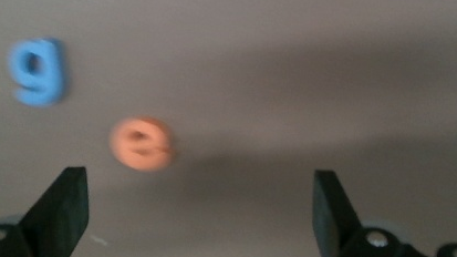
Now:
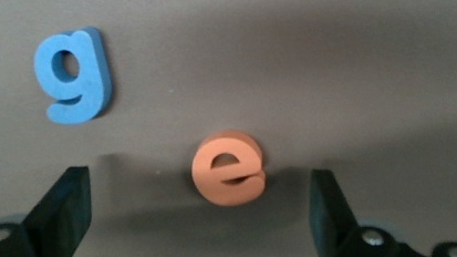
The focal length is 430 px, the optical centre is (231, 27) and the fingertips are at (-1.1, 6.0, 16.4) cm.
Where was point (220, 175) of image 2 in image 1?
[135, 146]
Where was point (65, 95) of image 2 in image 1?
[30, 84]
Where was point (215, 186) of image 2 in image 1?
[131, 154]
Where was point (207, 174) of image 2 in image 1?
[126, 145]
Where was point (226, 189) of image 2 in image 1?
[139, 157]
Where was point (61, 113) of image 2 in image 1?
[26, 97]
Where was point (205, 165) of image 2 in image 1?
[125, 139]
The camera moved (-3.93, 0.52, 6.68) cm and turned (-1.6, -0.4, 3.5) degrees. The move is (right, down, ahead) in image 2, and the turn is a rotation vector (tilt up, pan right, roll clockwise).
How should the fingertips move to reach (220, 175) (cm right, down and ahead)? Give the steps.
In image 1: (135, 146)
Lens distortion: small
Without the rotation = (135, 146) rotated by (1.6, 0.4, -3.5) degrees = (146, 138)
Parallax in x = 146 - 220 = -74 px
Pixels from centre = 146 - 231 = -85 px
Depth = (focal length · move right - pixels from centre · move ahead) / parallax = (430 · (-3.93) - (-85) · 6.68) / (-74) = (-1689.9 - (-567.8)) / (-74) = -1122.1 / (-74) = 15.2 cm
Right of the camera = (x - centre x) · depth / focal length = (220 - 231) · 15.2 / 430 = -0.4 cm
Down from the camera = (y - centre y) · depth / focal length = (175 - 27) · 15.2 / 430 = 5.2 cm
From the fingertips = (right, down, depth) - fingertips = (-0.4, 5.2, 15.2) - (-1.1, 6.0, 16.4) = (0.7, -0.8, -1.2) cm
Between the fingers? yes
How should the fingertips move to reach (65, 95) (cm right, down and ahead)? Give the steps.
In image 1: (30, 84)
Lens distortion: small
Without the rotation = (30, 84) rotated by (1.6, 0.4, -3.5) degrees = (38, 84)
Parallax in x = 38 - 65 = -27 px
Pixels from centre = 38 - 231 = -193 px
Depth = (focal length · move right - pixels from centre · move ahead) / parallax = (430 · (-3.93) - (-193) · 6.68) / (-27) = (-1689.9 - (-1289.24)) / (-27) = -400.66 / (-27) = 14.8 cm
Right of the camera = (x - centre x) · depth / focal length = (65 - 231) · 14.8 / 430 = -5.7 cm
Down from the camera = (y - centre y) · depth / focal length = (95 - 27) · 14.8 / 430 = 2.3 cm
From the fingertips = (right, down, depth) - fingertips = (-5.7, 2.3, 14.8) - (-1.1, 6.0, 16.4) = (-4.6, -3.7, -1.6) cm
Between the fingers? no
